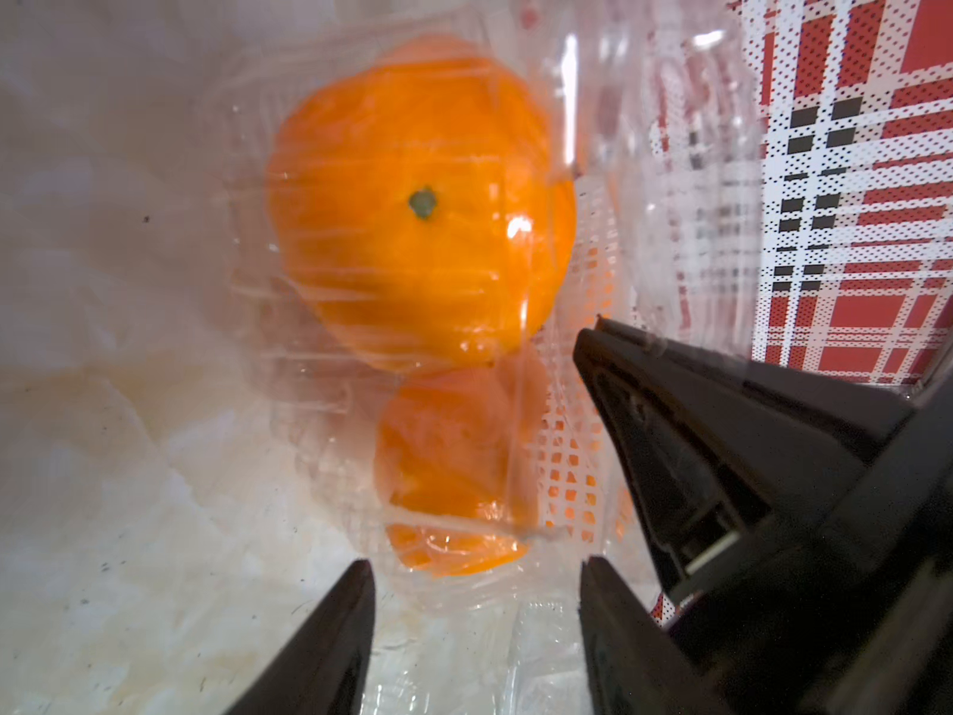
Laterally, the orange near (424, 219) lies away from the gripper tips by 1.3 centimetres to the left.
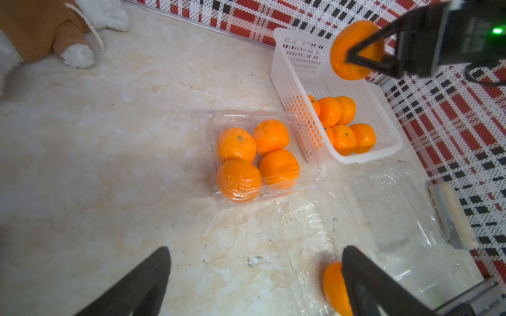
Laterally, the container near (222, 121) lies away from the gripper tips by 7.1 centimetres to the left.
